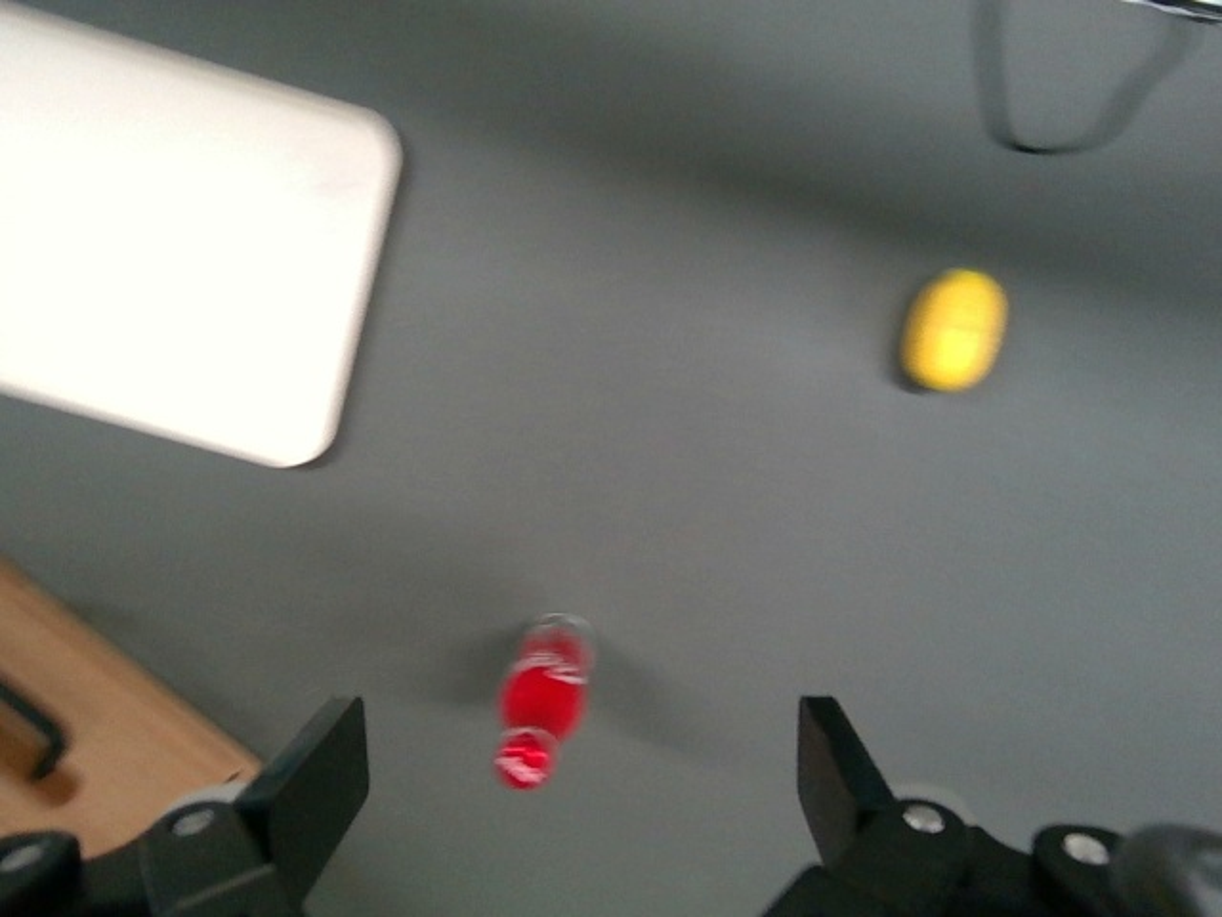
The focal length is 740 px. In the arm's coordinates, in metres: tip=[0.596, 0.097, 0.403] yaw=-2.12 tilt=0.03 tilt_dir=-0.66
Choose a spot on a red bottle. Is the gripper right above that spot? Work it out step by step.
Red bottle: pixel (548, 677)
Going straight down, the gripper lands at: (608, 472)
Error right in the image ≈ -0.040 m
Error up in the image ≈ -0.120 m
Image right, in the arm's axes = (cos(yaw), sin(yaw)) = (cos(-2.12), sin(-2.12)) = (-0.522, -0.853)
Image up, in the arm's axes = (-sin(yaw), cos(yaw)) = (0.853, -0.522)
Move = error right × image right + error up × image up = -0.040 × (-0.522, -0.853) + (-0.120) × (0.853, -0.522) = (-0.081, 0.097) m
Goal = tip + move = (0.596, 0.097) + (-0.081, 0.097) = (0.515, 0.194) m
Distance to move = √((-0.081)² + 0.097²) = 0.126 m
Lined up (within 0.02 m)? 0.126 ≥ 0.02, so no
